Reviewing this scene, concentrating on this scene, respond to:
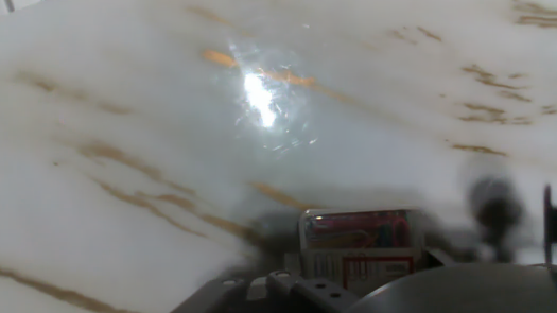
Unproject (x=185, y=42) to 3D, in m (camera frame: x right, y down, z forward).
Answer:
(-0.047, -0.057, 0.241)

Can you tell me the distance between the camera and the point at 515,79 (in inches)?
9.62

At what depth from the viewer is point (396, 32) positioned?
24.3 centimetres

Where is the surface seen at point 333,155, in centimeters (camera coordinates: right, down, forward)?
(2.8, -0.1, 24.2)

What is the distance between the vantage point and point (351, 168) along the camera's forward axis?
0.242 m

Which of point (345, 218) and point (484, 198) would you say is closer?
point (345, 218)

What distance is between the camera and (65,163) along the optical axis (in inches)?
9.43

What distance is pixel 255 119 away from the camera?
24.2 cm

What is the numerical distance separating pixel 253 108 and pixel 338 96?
0.044m

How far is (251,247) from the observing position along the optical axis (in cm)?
24.1

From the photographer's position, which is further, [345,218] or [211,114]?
[211,114]

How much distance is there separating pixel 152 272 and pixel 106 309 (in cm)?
2.9

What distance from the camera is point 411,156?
0.243m

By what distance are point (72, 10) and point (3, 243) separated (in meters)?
0.121

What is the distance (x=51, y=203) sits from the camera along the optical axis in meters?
0.239

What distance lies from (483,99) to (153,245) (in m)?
0.182

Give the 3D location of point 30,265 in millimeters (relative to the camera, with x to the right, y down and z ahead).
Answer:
(-123, 54, 239)

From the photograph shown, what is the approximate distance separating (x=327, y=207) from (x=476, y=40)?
0.373 feet

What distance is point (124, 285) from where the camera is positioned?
0.785ft

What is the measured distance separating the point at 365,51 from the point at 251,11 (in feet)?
0.200
